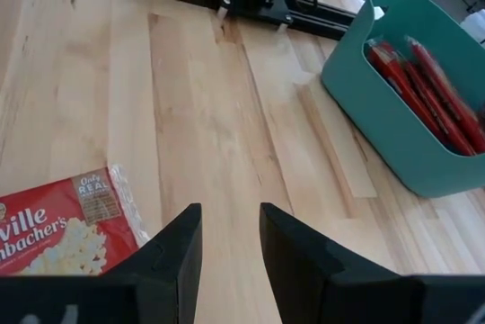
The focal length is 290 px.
(1) would 5 cm of forward travel leave the gripper short of the red popcorn bag at pixel (x=59, y=229)
Options: Yes | No
Solution: Yes
(2) Estimate the distance from the fingertips to the teal basket at pixel (x=436, y=172).
Options: 16.7 cm | 34.9 cm
Solution: 34.9 cm
(3) The red popcorn bag at pixel (x=59, y=229): left or right of the hand?
Options: left | right
Solution: left
(4) Vertical offset of the red popcorn bag at pixel (x=59, y=229) w.r.t. gripper axis, end-effector frame.
Options: down 6.0 cm | up 6.0 cm
Solution: down 6.0 cm
